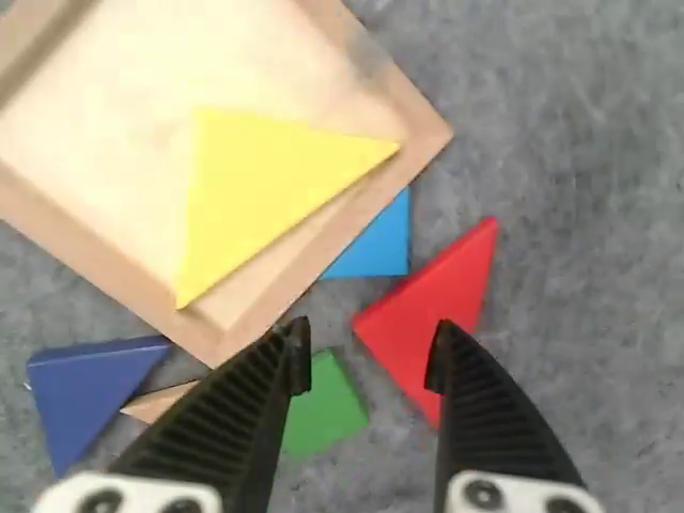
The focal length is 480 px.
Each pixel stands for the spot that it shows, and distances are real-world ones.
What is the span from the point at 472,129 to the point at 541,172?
1.30 inches

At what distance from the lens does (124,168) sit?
158 mm

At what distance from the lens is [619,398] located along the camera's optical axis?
220 millimetres

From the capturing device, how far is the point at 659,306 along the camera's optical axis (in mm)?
211

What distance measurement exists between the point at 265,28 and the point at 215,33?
1.6cm

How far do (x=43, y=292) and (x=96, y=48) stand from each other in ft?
0.270

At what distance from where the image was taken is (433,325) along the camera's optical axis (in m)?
0.185

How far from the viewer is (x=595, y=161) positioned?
0.190m

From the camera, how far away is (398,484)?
211mm

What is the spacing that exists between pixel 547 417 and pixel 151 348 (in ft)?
0.552

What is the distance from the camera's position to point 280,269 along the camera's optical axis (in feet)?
0.561

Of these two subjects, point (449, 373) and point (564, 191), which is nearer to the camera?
point (449, 373)

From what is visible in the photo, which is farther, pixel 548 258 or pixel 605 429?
pixel 605 429

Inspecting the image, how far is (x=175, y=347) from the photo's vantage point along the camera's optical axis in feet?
0.584

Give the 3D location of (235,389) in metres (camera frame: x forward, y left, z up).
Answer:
(0.098, 0.024, -0.027)

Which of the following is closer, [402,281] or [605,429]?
[402,281]

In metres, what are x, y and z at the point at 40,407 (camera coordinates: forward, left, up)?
(0.164, 0.106, -0.051)

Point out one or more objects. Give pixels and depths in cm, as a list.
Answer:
- tray (87,128): 15.3 cm
- yellow triangle (262,187): 16.0 cm
- dark blue triangle (80,390): 16.5 cm
- red triangle (433,305): 18.3 cm
